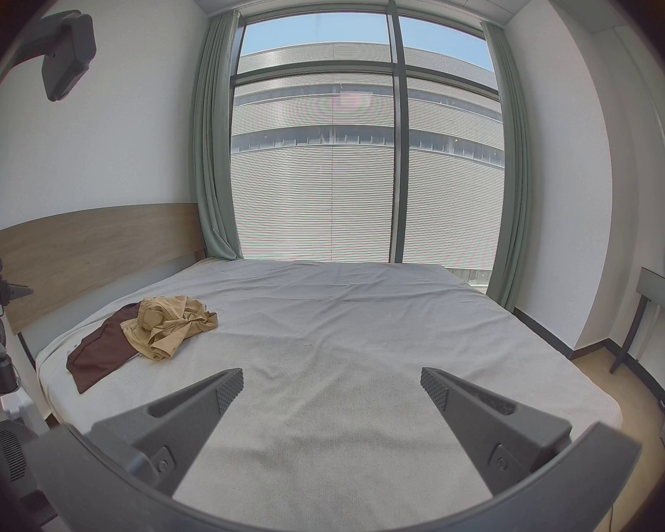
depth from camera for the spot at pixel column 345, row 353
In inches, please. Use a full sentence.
Looking through the camera, the spot at pixel column 345, row 353 is about 19 in away.
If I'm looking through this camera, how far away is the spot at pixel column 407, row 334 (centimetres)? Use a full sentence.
The estimated depth of the spot at pixel column 407, row 334 from the camera is 57 cm.
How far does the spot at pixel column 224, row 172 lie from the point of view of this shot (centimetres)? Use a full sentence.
Measured from the camera, the spot at pixel column 224, row 172 is 129 cm away.
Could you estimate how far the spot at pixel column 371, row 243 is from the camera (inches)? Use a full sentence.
The spot at pixel column 371, row 243 appears at a camera distance of 62 in.
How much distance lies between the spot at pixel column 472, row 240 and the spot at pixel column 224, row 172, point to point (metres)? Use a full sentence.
Measured in 3D, the distance from the spot at pixel column 472, row 240 to the spot at pixel column 224, row 172 is 2.05 m.
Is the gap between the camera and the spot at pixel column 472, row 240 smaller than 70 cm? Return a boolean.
False
